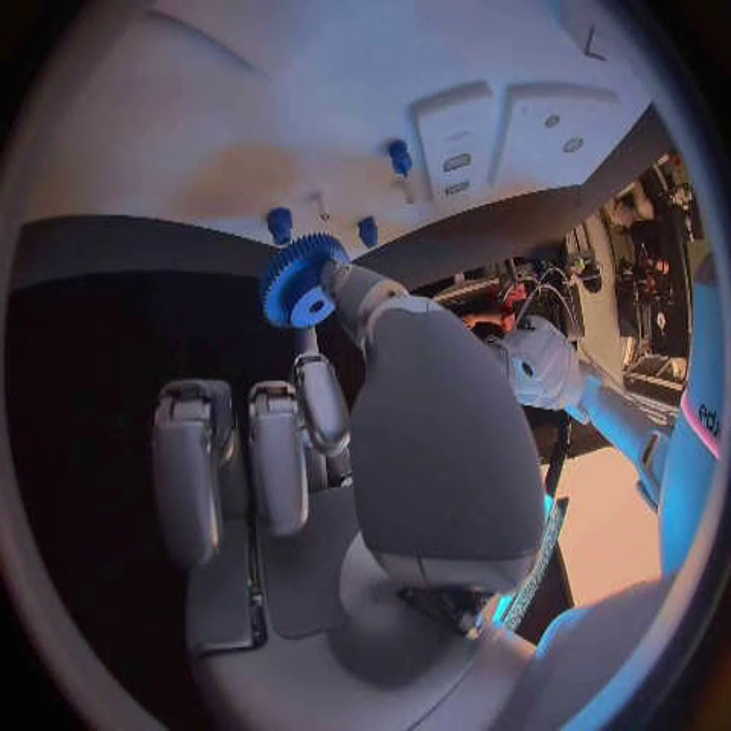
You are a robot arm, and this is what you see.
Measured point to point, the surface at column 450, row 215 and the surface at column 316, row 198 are 18cm apart.
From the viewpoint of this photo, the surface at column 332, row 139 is 10cm away.
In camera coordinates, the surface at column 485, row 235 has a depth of 31cm.
